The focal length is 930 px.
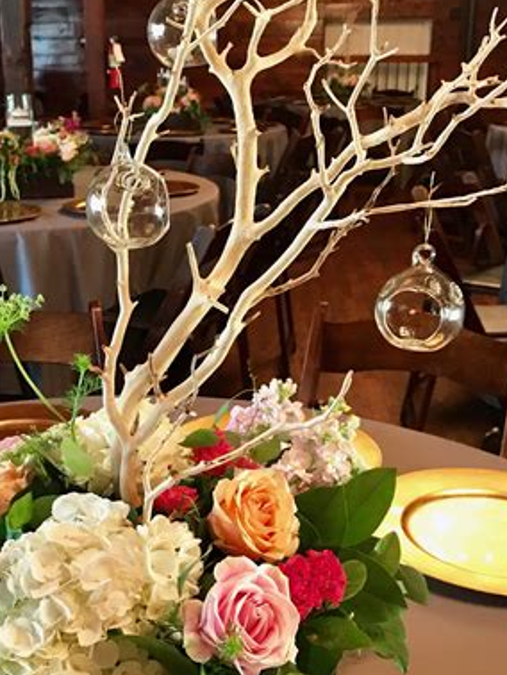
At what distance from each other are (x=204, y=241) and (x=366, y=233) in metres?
4.64

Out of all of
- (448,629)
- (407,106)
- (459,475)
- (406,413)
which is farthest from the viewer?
(407,106)

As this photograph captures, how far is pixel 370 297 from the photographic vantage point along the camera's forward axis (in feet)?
17.4

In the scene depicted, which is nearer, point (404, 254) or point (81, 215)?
point (81, 215)

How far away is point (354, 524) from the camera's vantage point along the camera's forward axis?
0.83 meters

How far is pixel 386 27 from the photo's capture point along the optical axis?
10.1m

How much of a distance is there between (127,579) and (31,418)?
0.91 meters

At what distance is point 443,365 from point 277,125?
514cm

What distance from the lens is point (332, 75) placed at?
27.6 feet

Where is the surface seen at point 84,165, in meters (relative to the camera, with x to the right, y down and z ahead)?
(-0.69, -0.71, 3.82)

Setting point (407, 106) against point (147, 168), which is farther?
point (407, 106)

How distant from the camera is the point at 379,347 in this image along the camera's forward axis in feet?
5.96

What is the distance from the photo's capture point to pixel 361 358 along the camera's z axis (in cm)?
182

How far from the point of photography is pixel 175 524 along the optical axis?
746 mm

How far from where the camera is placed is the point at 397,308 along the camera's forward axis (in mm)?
1150

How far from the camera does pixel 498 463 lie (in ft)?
4.63

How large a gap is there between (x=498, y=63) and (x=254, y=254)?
7.90m

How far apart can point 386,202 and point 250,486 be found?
298 inches

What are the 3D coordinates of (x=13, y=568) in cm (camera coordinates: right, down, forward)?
(-17, 17, 66)

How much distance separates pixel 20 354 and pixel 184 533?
47.1 inches

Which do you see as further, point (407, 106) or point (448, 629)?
point (407, 106)

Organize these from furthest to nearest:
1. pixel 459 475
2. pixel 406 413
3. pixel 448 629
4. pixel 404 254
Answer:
pixel 404 254 > pixel 406 413 > pixel 459 475 > pixel 448 629

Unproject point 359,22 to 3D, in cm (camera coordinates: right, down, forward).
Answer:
(116, -346, 1044)
